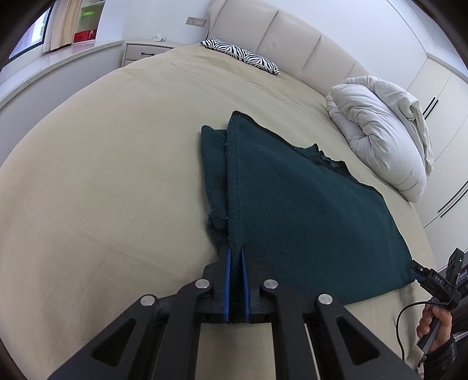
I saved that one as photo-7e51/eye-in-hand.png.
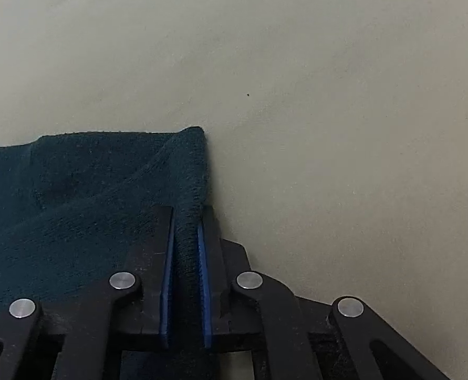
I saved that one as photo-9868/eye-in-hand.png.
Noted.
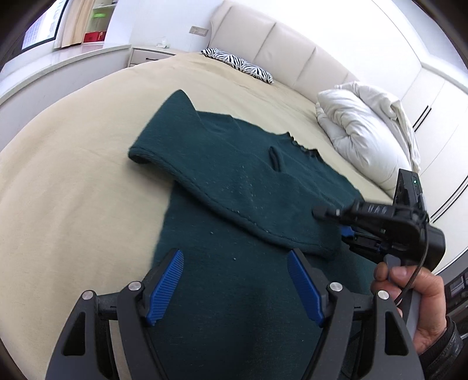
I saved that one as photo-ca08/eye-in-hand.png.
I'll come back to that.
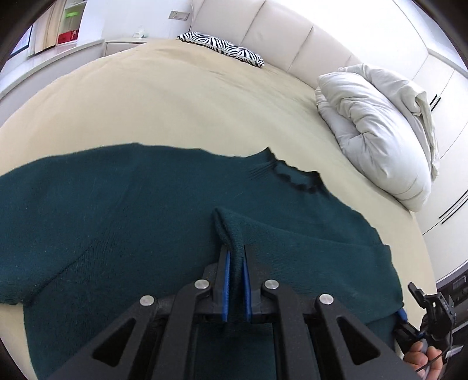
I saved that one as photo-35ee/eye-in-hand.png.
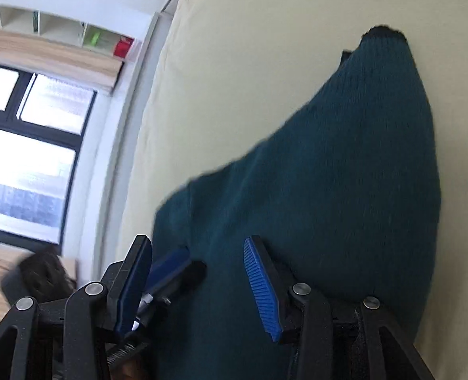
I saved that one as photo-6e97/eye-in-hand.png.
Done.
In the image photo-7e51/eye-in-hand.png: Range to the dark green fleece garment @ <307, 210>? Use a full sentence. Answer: From where the picture was taken, the dark green fleece garment @ <307, 210> is about 18.0 cm away.
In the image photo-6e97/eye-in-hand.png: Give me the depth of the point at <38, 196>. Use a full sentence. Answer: Looking through the camera, the point at <38, 196> is about 185.5 cm away.
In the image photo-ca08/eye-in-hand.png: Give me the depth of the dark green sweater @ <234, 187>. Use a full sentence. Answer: The dark green sweater @ <234, 187> appears at a camera distance of 17.0 cm.
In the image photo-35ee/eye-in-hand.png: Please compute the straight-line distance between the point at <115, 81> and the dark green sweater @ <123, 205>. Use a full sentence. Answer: Between the point at <115, 81> and the dark green sweater @ <123, 205>, the distance is 27.2 cm.
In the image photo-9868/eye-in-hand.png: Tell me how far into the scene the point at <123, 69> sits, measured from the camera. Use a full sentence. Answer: The distance from the camera to the point at <123, 69> comes out to 16.0 cm.
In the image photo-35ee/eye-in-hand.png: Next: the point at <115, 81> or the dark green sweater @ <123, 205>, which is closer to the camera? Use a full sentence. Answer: Comparing how far the point at <115, 81> and the dark green sweater @ <123, 205> are from the camera, the nearer is the dark green sweater @ <123, 205>.
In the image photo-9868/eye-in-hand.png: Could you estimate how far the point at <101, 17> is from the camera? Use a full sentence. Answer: The camera is separated from the point at <101, 17> by 19.2 cm.
